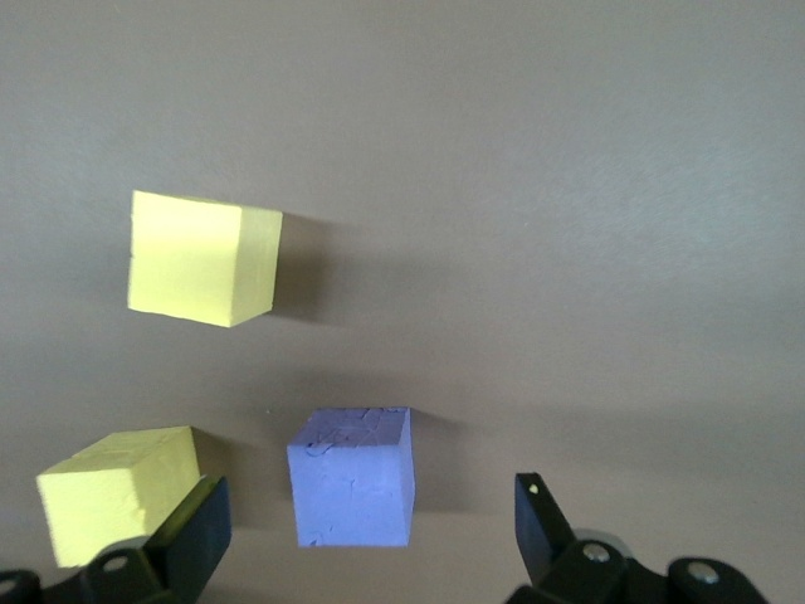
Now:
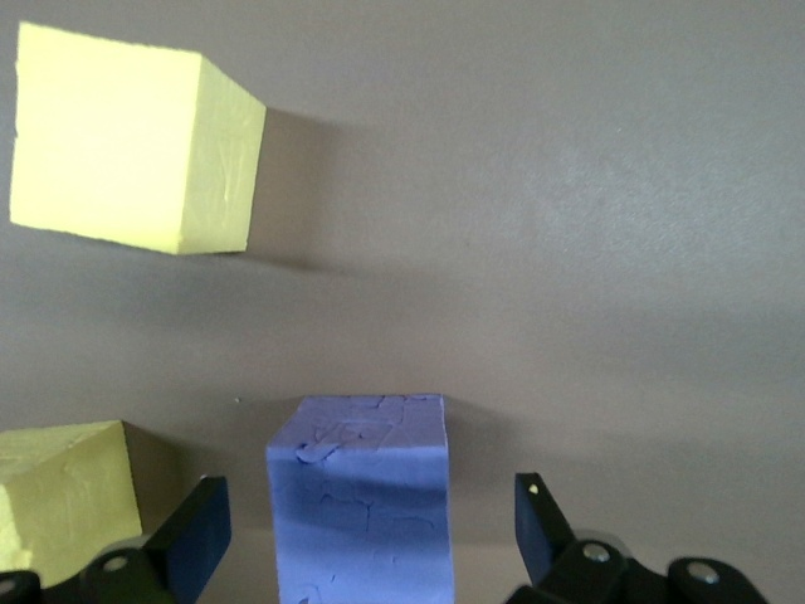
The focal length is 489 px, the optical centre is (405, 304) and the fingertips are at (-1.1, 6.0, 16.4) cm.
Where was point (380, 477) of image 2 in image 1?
[358, 464]
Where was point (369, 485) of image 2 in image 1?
[351, 469]
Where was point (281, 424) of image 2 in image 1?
[297, 429]
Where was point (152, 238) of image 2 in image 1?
[214, 318]
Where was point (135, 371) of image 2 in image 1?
[200, 393]
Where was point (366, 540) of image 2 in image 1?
[351, 504]
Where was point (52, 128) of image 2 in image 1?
[153, 253]
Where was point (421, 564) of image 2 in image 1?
[386, 520]
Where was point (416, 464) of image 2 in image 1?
[381, 456]
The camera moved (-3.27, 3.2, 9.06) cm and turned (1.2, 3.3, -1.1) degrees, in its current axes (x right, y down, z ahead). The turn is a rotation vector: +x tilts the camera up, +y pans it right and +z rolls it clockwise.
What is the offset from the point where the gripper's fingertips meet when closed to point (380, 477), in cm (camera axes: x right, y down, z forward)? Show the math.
Same point in image 1: (358, 464)
Lens distortion: small
Without the rotation = (358, 464) rotated by (-1.2, -3.3, 1.1) degrees = (326, 475)
Disparity in x = 326 - 380 = -54 px
Pixels from centre = 326 - 405 = -79 px
Depth = (focal length * move right - pixels from centre * move ahead) / disparity = (489 * (-3.27) - (-79) * 9.06) / (-54) = (-1599.03 - (-715.74)) / (-54) = -883.29 / (-54) = 16.4 cm
Right of the camera = (x - centre x) * depth / focal length = (380 - 405) * 16.4 / 489 = -0.8 cm
Down from the camera = (y - centre y) * depth / focal length = (477 - 304) * 16.4 / 489 = 5.8 cm
Offset = (right, down, depth) - fingertips = (-0.8, 5.8, 16.4) - (-1.1, 6.0, 16.4) = (0.3, -0.2, 0.0) cm
Between the fingers? yes
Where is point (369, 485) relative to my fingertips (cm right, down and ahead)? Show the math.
Same point in image 1: (351, 469)
Lens distortion: small
Without the rotation = (351, 469) rotated by (-1.2, -3.3, 1.1) degrees = (318, 481)
Disparity in x = 318 - 369 = -51 px
Pixels from centre = 318 - 405 = -87 px
Depth = (focal length * move right - pixels from centre * move ahead) / disparity = (489 * (-3.27) - (-87) * 9.06) / (-51) = (-1599.03 - (-788.22)) / (-51) = -810.81 / (-51) = 15.9 cm
Right of the camera = (x - centre x) * depth / focal length = (369 - 405) * 15.9 / 489 = -1.2 cm
Down from the camera = (y - centre y) * depth / focal length = (485 - 304) * 15.9 / 489 = 5.9 cm
Offset = (right, down, depth) - fingertips = (-1.2, 5.9, 15.9) - (-1.1, 6.0, 16.4) = (-0.1, -0.1, -0.5) cm
Between the fingers? yes
